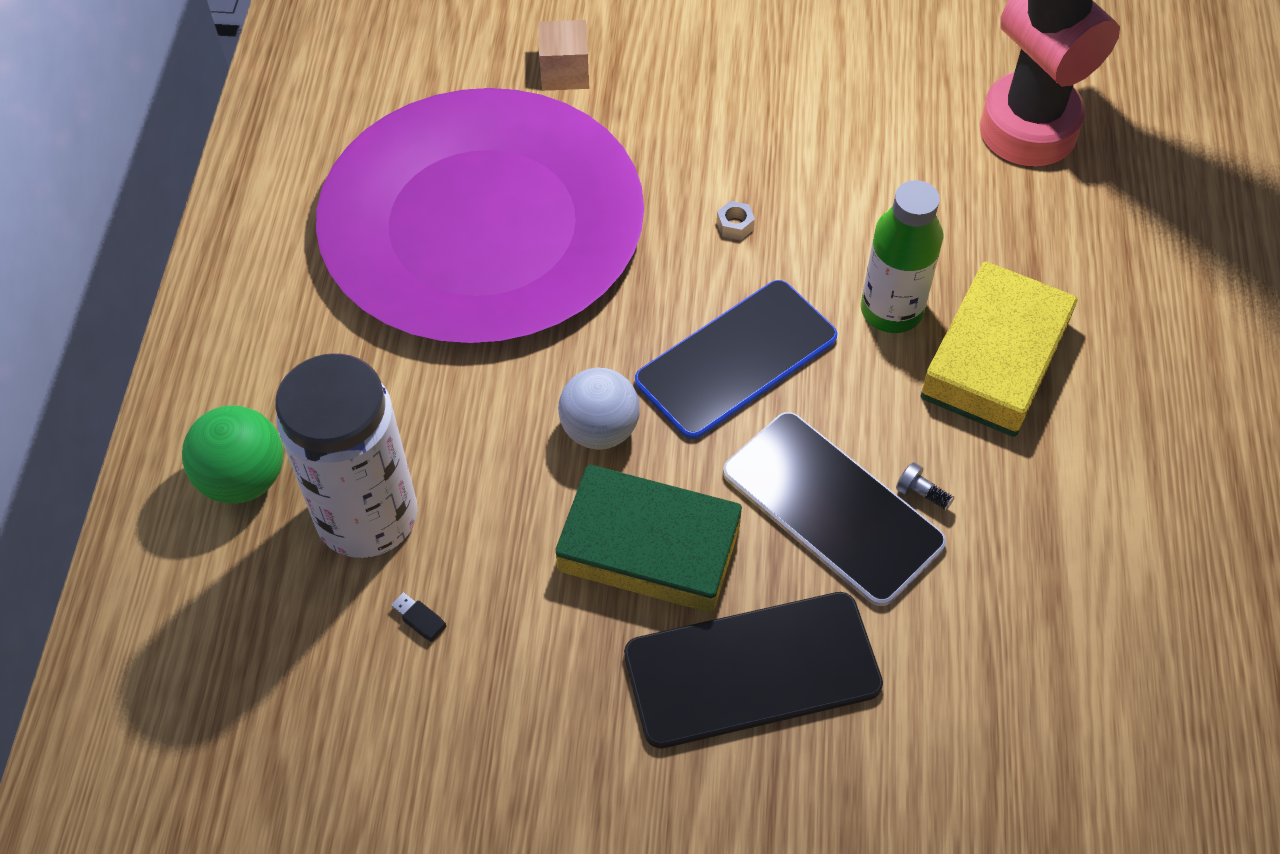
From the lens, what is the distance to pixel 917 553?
1.038 m

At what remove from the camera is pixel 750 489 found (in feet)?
3.492

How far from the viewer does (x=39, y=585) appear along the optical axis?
1376 millimetres

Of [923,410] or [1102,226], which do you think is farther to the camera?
[1102,226]

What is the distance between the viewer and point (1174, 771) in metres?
0.966

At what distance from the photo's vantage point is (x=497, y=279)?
1166 millimetres

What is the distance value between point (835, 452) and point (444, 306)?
30.8cm

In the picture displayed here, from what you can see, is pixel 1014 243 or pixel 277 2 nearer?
pixel 1014 243

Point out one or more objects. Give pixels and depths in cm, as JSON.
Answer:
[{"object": "bolt", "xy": [922, 486], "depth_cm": 105.6}, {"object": "cube", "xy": [563, 55], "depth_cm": 124.0}]

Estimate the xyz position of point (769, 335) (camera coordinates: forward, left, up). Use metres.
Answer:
(1.132, -0.095, 0.067)

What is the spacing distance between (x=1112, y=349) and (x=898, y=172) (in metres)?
0.222

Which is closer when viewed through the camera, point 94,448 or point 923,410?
point 923,410

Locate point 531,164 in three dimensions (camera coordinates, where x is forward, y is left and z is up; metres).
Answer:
(1.225, 0.086, 0.208)

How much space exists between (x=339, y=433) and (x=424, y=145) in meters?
0.384

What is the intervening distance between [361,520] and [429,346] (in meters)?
0.186

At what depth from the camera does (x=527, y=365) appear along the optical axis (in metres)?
1.129

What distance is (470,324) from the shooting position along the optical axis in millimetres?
1131

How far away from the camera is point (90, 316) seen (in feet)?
4.729
